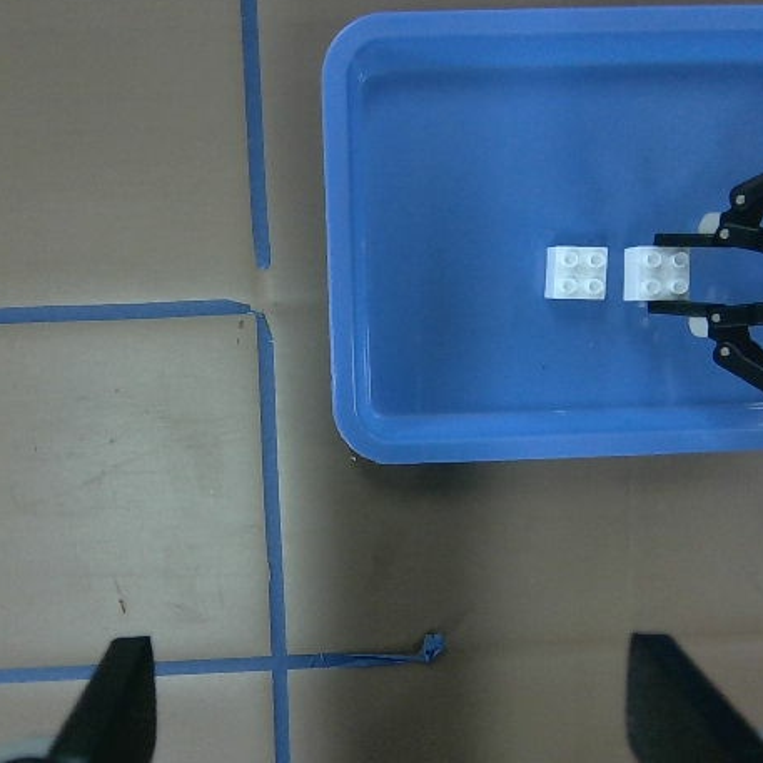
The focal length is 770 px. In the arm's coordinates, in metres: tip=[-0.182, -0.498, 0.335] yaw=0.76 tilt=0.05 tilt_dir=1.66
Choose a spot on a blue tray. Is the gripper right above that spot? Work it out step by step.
Blue tray: at (495, 137)
Spot straight below the gripper: (342, 423)
Offset right in the picture: about 0.099 m
Offset up in the picture: about 0.174 m
Picture right, in the arm's axes = (cos(yaw), sin(yaw)) = (cos(0.76), sin(0.76)) = (0.725, 0.689)
Picture up, in the arm's axes = (-sin(yaw), cos(yaw)) = (-0.689, 0.725)
Move = offset right * picture right + offset up * picture up = 0.099 * (0.725, 0.689) + 0.174 * (-0.689, 0.725) = (-0.048, 0.194) m
New position = tip + move = (-0.182, -0.498) + (-0.048, 0.194) = (-0.230, -0.304) m
Distance to move = sqrt((-0.048)^2 + 0.194^2) = 0.200 m
Lined up (within 0.02 m)? 0.200 >= 0.02, so no
